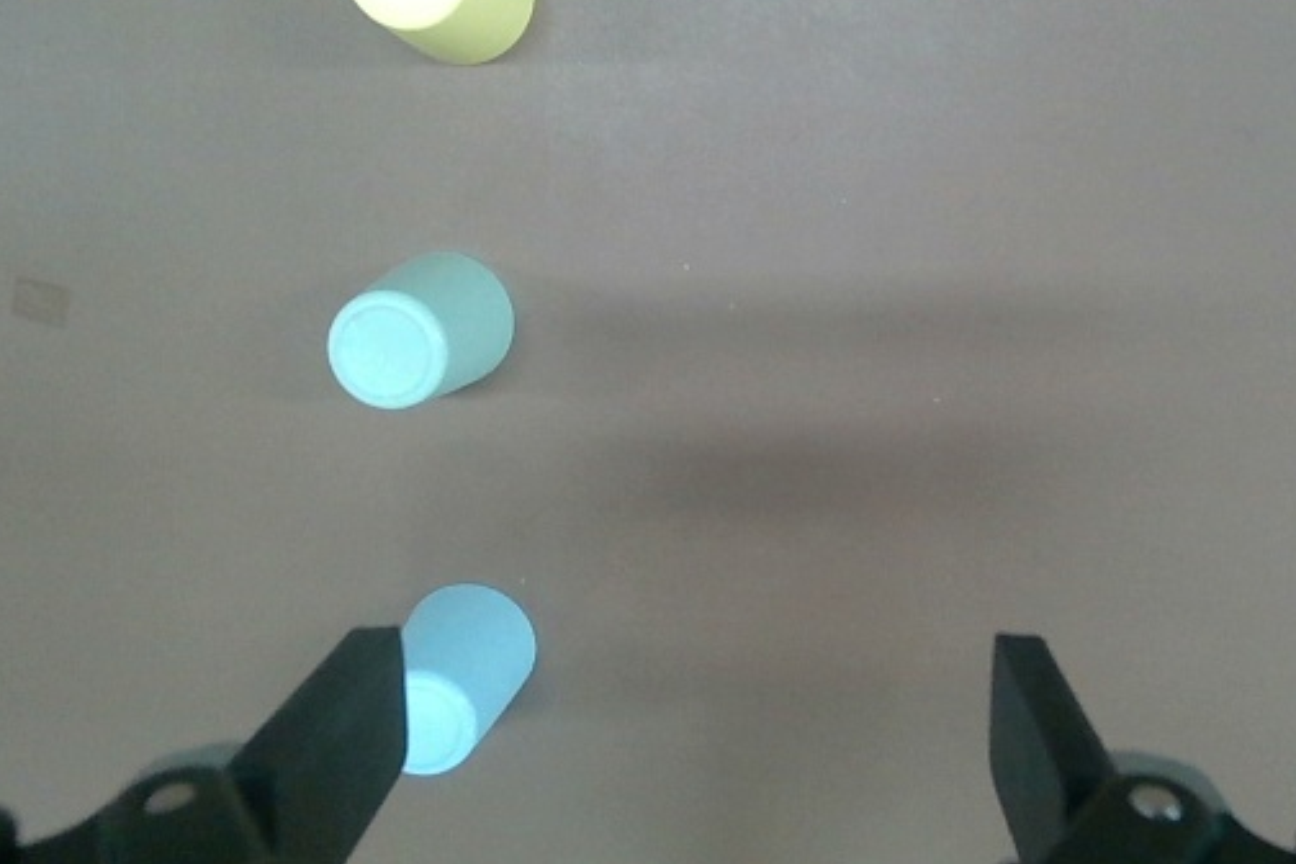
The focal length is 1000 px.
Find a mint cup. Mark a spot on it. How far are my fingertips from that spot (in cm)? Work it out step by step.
Where the fingertips would meet: at (709, 656), depth ≈ 16.4 cm
Mint cup: at (428, 330), depth ≈ 45.4 cm
Forward = object depth − fingertip depth = 45.4 − 16.4 = 29.0 cm
Right of the fingertips ≈ -14.8 cm
Down from the fingertips ≈ -4.3 cm
Straight-line distance = √(forward² + right² + down²) = √(29.0² + (-14.8)² + (-4.3)²) = 32.8 cm
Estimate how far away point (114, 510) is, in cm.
55.8
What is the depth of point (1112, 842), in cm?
9.9
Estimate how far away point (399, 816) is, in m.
0.588
